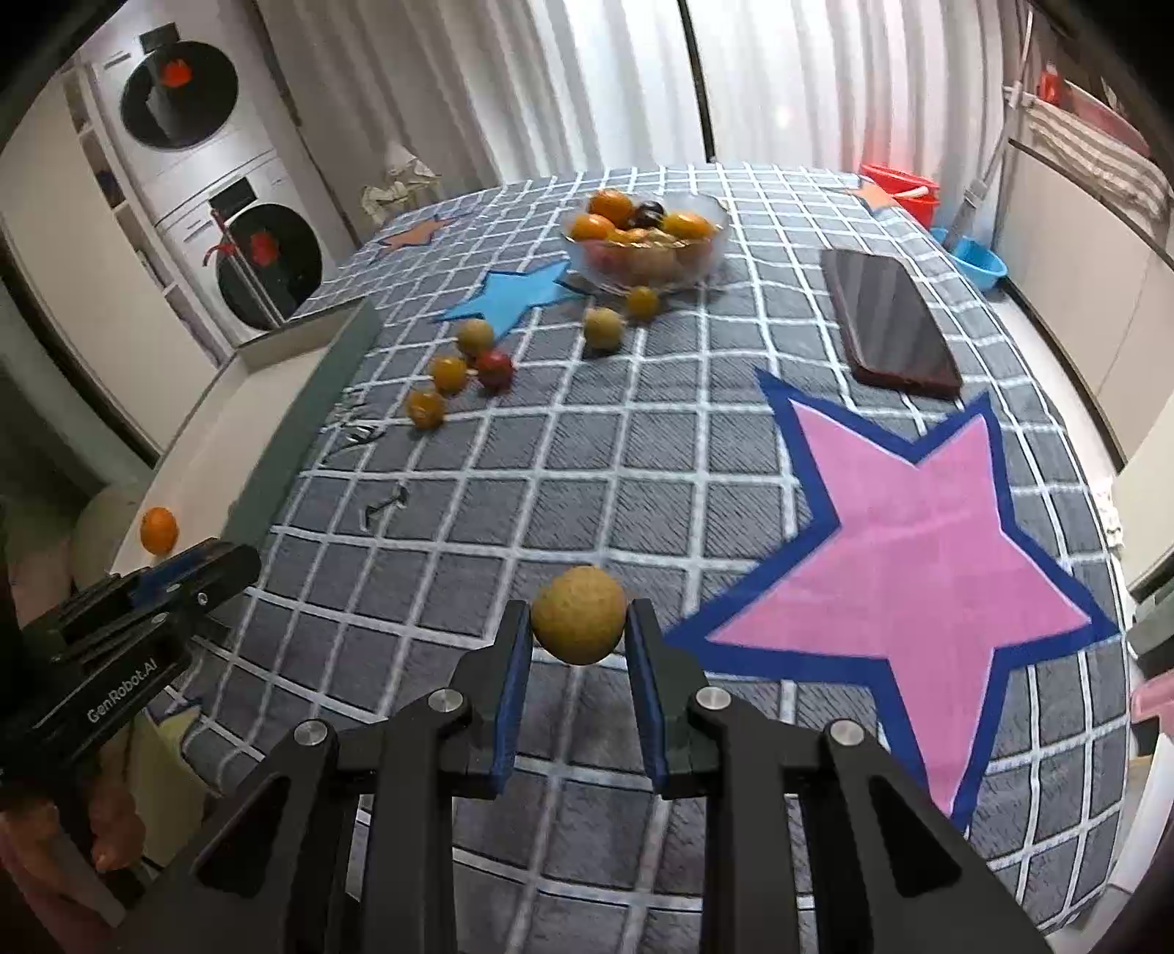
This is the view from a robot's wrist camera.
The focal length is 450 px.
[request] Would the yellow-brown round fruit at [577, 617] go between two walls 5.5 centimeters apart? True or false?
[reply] true
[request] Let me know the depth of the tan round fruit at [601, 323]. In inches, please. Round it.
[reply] 10 inches
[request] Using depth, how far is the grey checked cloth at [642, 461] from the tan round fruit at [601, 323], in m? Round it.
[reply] 0.09 meters
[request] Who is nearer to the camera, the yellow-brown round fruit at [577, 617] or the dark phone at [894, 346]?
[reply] the yellow-brown round fruit
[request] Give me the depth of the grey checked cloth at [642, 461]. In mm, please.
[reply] 206 millimeters
